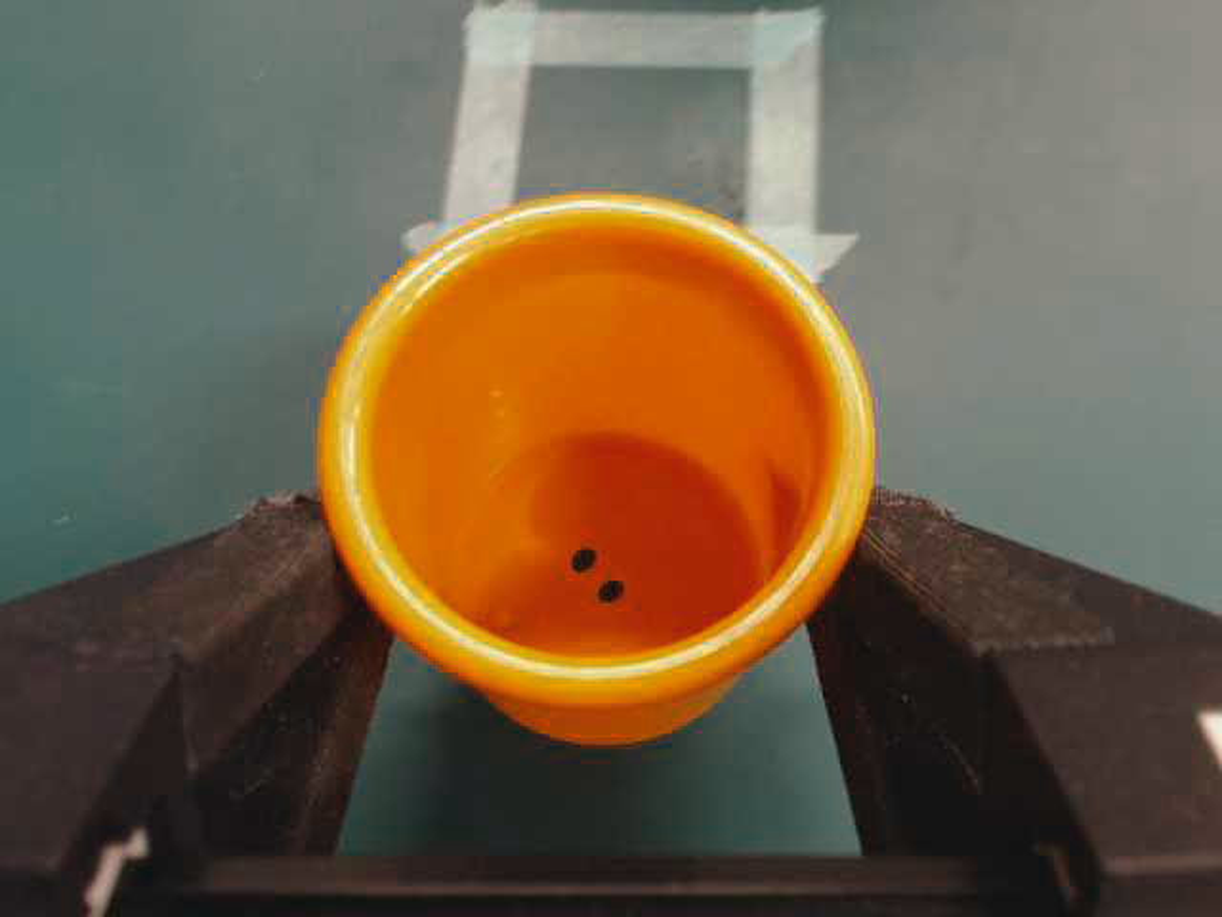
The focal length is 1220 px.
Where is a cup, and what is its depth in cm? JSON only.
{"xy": [596, 438], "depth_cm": 16.2}
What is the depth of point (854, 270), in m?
0.196
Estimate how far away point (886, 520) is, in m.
0.119
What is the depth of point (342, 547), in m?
0.117
